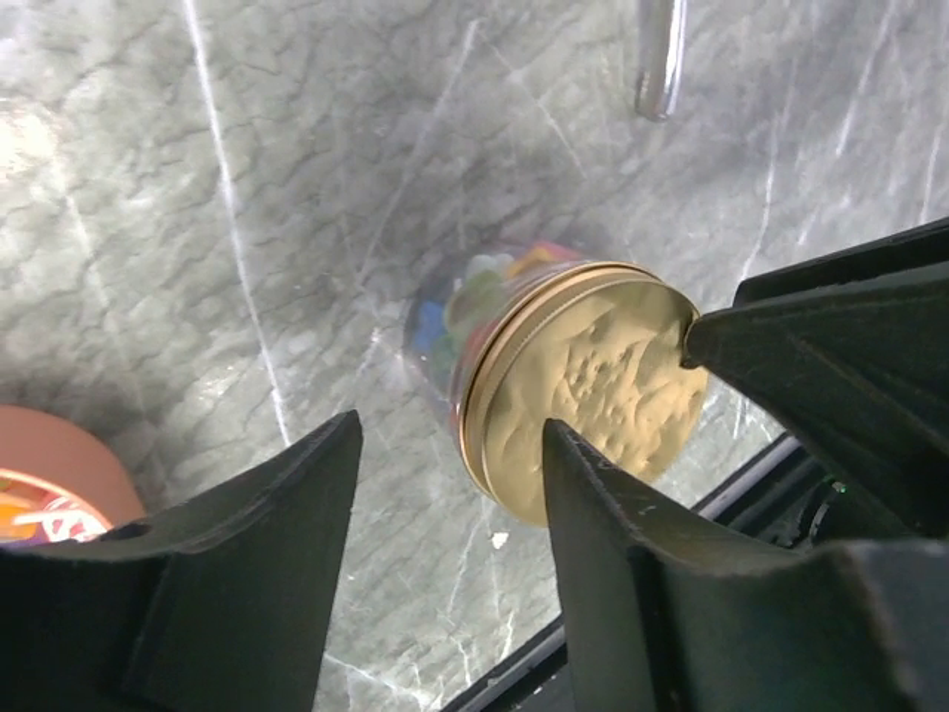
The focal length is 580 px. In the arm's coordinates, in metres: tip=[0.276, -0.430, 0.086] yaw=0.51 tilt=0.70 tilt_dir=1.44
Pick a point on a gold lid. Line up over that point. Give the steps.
Gold lid: pixel (587, 356)
Going straight down, the gripper lands at: (369, 350)
Gap right in the image ≈ 0.041 m
Gap up in the image ≈ 0.015 m
Image right, in the arm's axes = (cos(yaw), sin(yaw)) = (cos(0.51), sin(0.51)) = (0.873, 0.488)
Image up, in the arm's axes = (-sin(yaw), cos(yaw)) = (-0.488, 0.873)
Move = gap right * image right + gap up * image up = 0.041 * (0.873, 0.488) + 0.015 * (-0.488, 0.873) = (0.028, 0.033) m
Target = tip + move = (0.276, -0.430) + (0.028, 0.033) = (0.304, -0.397) m
Length of the move = sqrt(0.028^2 + 0.033^2) = 0.043 m
Lined up already (within 0.02 m)? 0.043 >= 0.02, so no
